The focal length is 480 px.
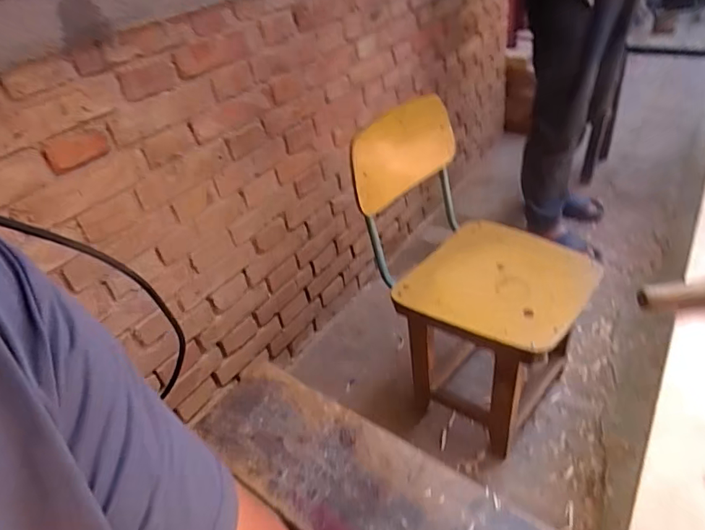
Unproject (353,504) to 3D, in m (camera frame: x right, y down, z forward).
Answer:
(0.001, 0.265, 0.529)

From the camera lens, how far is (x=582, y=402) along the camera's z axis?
119.8cm

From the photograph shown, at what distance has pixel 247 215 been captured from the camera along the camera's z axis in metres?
1.17

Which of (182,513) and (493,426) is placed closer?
(182,513)

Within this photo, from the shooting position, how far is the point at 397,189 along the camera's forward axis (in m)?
1.04

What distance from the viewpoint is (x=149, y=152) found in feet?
3.04

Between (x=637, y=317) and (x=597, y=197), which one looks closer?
(x=637, y=317)

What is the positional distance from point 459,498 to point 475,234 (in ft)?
2.45

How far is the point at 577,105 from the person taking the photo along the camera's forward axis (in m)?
1.43

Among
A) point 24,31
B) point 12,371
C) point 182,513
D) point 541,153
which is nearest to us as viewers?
point 12,371

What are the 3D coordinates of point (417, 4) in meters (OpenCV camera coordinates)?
(0.210, -0.848, 1.549)

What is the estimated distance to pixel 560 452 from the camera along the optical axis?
109.3 centimetres

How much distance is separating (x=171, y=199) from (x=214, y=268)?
0.654ft

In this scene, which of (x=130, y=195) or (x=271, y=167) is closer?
(x=130, y=195)

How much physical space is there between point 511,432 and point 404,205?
3.049ft

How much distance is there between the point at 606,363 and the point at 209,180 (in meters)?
1.11

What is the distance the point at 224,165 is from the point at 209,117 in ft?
0.35

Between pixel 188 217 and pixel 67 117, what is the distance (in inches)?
11.74

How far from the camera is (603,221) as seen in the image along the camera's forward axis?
1.97m

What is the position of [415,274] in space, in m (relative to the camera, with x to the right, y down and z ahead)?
(0.141, 0.022, 1.073)

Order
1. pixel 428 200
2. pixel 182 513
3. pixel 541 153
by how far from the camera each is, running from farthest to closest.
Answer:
pixel 428 200, pixel 541 153, pixel 182 513

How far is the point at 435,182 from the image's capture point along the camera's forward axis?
2.01 m

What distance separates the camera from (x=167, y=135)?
3.100 ft
